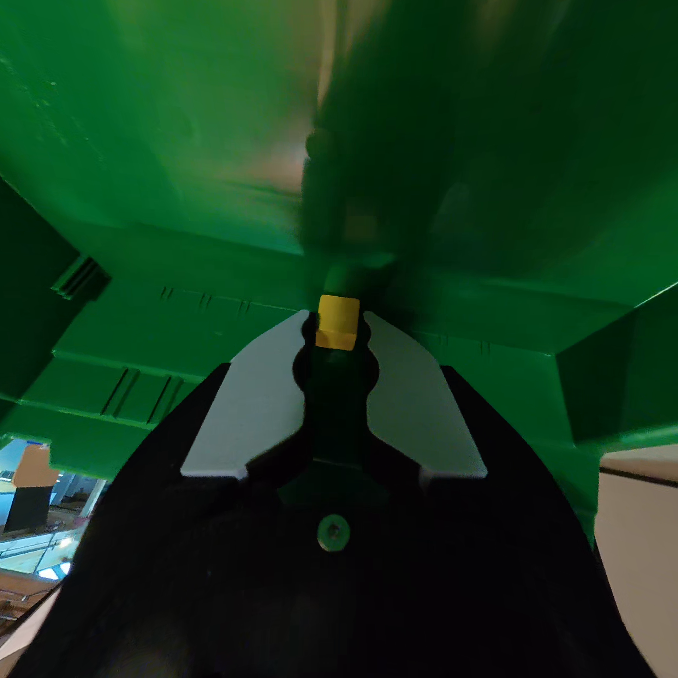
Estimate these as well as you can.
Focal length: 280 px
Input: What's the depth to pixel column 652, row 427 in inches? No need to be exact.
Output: 4 inches.
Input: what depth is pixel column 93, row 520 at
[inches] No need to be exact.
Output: 2 inches.
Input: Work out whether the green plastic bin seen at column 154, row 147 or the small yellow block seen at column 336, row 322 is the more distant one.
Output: The small yellow block.
